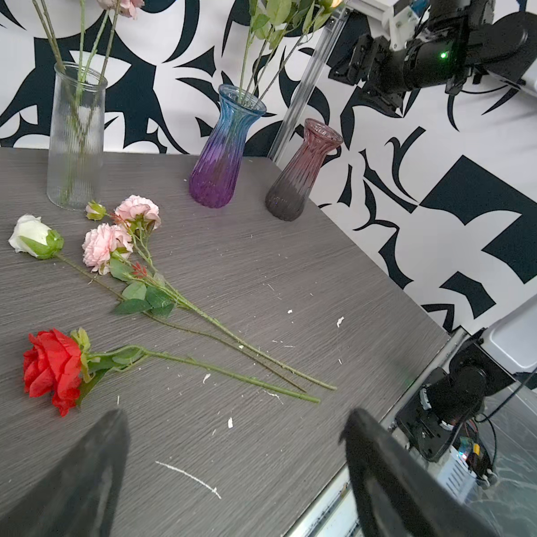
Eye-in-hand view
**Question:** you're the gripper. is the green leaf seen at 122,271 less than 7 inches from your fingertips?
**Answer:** No

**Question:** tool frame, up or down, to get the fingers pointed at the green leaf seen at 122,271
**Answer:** Down

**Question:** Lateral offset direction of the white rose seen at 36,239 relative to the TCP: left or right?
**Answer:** Left

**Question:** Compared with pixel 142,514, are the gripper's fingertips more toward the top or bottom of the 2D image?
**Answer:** Top

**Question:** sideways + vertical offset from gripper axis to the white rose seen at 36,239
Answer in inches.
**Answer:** Left 10.5 inches, down 3.0 inches

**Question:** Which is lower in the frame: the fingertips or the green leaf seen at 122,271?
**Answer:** The fingertips

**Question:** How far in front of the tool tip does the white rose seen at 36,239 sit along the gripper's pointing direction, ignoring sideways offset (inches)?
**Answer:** 12.5 inches

